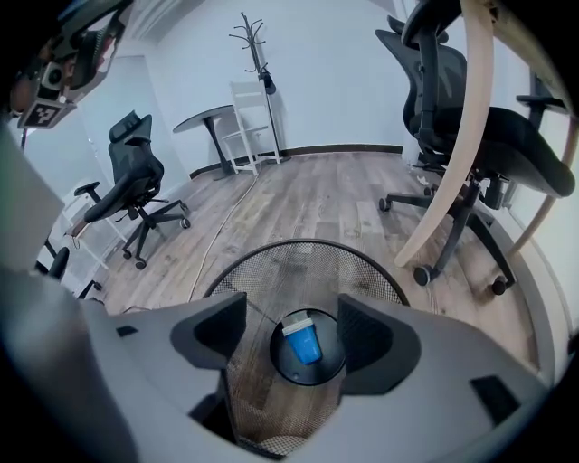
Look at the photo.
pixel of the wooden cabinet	Wooden cabinet not found.
3D dist the wood floor at [335, 194] to point [313, 159]	31.3 inches.
point [308, 132] depth	55.2 inches.
